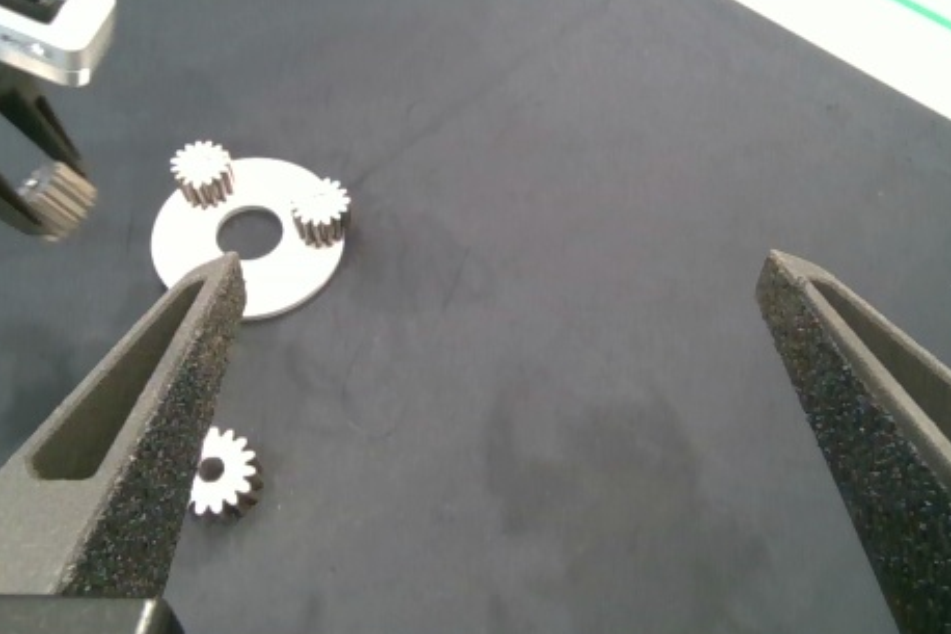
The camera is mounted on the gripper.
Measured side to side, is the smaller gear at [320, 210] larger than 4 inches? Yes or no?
no

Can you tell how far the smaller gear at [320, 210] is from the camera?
Its depth is about 18.7 inches.

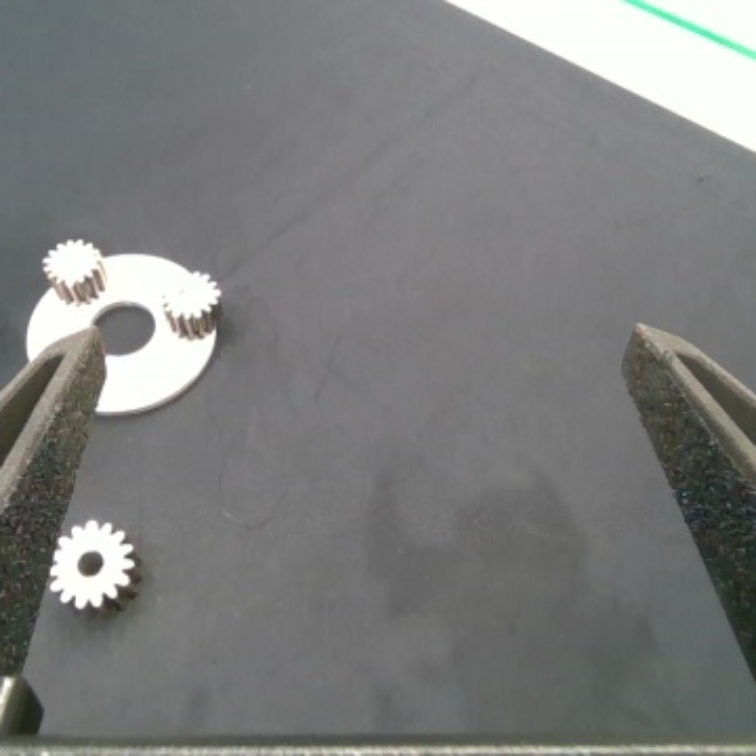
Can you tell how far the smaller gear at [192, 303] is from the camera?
Its depth is about 19.1 inches.

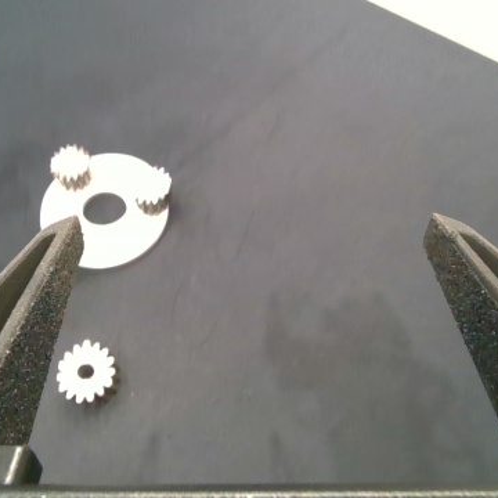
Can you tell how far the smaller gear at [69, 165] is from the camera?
Its depth is about 19.2 inches.

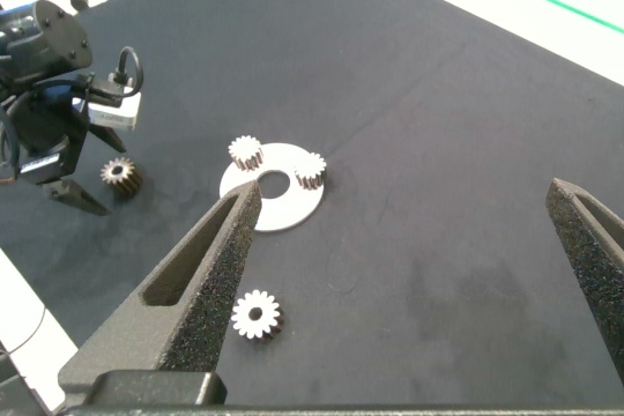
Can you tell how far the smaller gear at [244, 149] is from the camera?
Its depth is about 19.9 inches.

